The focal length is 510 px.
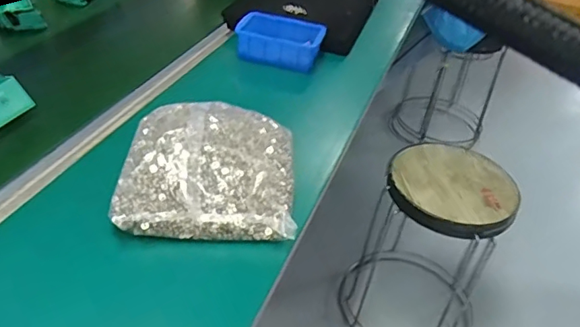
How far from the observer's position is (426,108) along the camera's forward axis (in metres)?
2.01

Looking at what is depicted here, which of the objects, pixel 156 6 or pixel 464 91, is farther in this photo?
pixel 464 91

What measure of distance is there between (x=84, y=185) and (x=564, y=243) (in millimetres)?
1963

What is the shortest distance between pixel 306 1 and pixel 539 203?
1.48 metres

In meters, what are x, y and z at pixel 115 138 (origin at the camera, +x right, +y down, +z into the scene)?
(-0.232, -0.033, 0.683)

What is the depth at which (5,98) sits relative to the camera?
676mm

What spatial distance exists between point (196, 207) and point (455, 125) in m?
1.80

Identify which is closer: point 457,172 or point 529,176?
point 457,172

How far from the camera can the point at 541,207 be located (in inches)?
81.36

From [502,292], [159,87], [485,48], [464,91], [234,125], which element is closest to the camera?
[234,125]

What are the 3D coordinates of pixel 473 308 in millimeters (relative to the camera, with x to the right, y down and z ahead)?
(518, 409, 1455)

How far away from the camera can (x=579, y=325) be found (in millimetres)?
1418

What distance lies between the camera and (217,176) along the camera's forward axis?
1.927 feet

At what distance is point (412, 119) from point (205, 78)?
1.33 m

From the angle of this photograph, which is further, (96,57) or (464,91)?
(464,91)

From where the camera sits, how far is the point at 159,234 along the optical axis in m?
0.55

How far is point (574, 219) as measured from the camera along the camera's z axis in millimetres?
2009

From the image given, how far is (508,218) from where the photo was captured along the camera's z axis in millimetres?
1076

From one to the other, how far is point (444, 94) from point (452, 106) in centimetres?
6.6

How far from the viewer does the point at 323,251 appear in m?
1.46

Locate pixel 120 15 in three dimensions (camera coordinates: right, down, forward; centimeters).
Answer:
(-35.2, -30.9, 107.3)

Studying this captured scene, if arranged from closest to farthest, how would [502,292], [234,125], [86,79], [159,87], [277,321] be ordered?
1. [234,125]
2. [159,87]
3. [86,79]
4. [277,321]
5. [502,292]

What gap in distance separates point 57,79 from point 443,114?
1601mm
